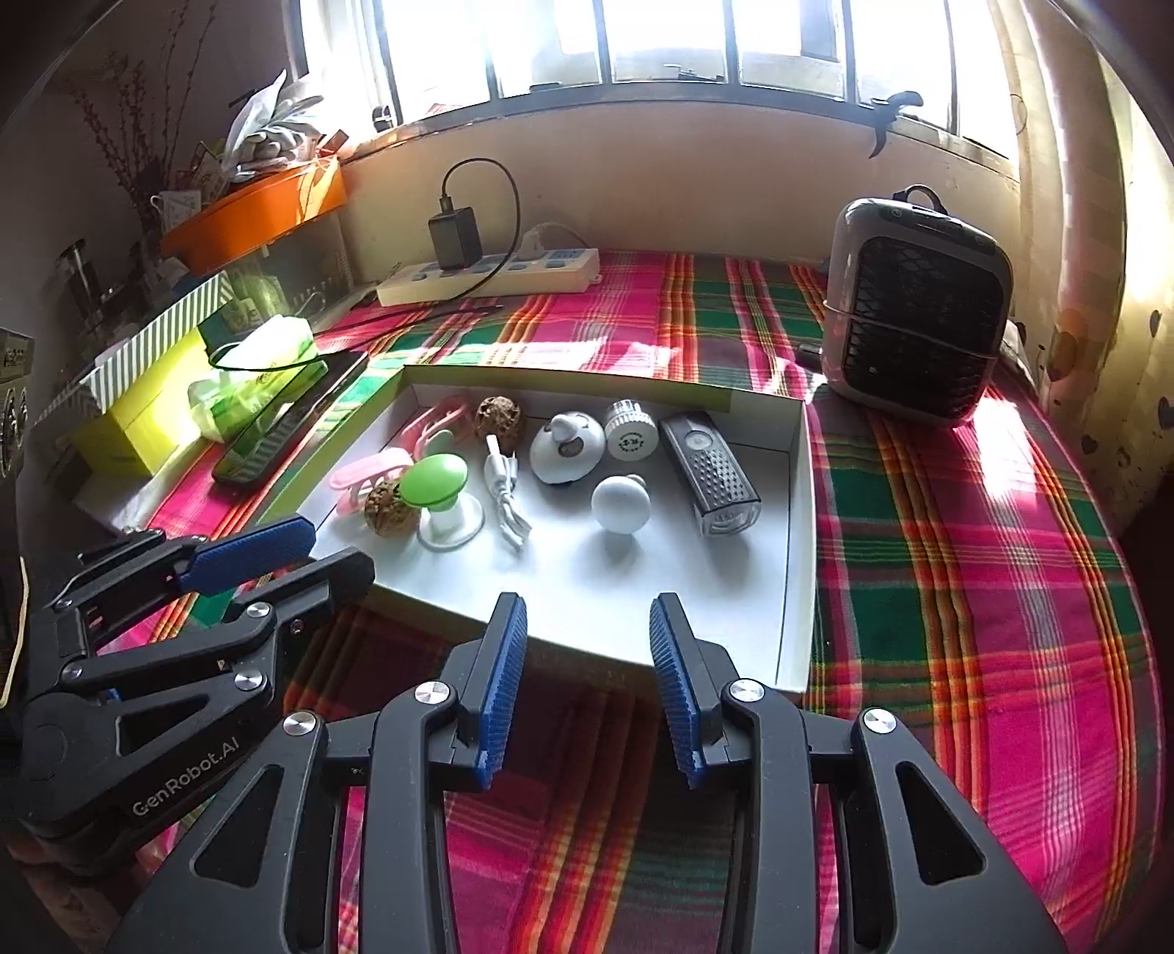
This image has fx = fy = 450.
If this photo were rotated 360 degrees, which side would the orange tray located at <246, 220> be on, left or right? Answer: left
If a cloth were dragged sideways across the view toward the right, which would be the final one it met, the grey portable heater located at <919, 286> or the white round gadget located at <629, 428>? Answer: the grey portable heater
